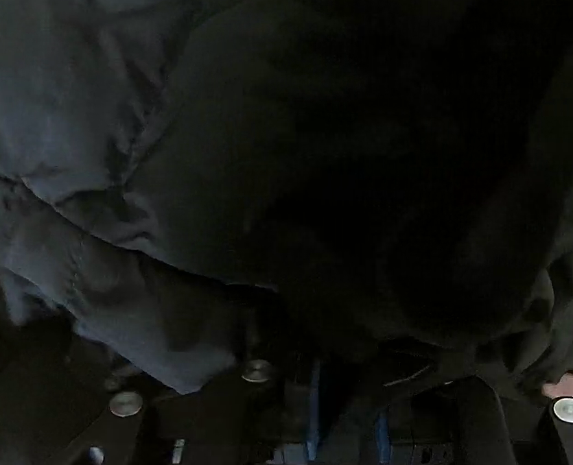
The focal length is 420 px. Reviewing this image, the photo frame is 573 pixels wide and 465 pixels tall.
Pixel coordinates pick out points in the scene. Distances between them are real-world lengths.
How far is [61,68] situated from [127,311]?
0.230ft

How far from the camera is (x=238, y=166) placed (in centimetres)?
9.5

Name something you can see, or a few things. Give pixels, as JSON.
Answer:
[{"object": "sleeve", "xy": [467, 86]}]

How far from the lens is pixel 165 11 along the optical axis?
11.8 cm

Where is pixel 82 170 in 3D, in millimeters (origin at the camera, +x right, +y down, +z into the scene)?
(-56, -15, 105)

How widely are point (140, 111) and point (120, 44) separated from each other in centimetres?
2.4

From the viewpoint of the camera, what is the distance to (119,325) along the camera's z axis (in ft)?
0.340

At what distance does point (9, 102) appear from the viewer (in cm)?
10.1

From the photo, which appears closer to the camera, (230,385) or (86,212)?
(230,385)

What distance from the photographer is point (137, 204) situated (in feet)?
0.342

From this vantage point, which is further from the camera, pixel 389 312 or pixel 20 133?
pixel 20 133

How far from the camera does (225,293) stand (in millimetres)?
109

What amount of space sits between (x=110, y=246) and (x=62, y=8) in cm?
7.6

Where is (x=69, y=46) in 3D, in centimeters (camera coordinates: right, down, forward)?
(-6.7, -5.2, 10.5)

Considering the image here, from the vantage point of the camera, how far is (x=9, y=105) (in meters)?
0.101

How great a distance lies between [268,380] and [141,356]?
0.158ft

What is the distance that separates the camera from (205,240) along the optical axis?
0.099 m

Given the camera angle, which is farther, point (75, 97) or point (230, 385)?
point (75, 97)
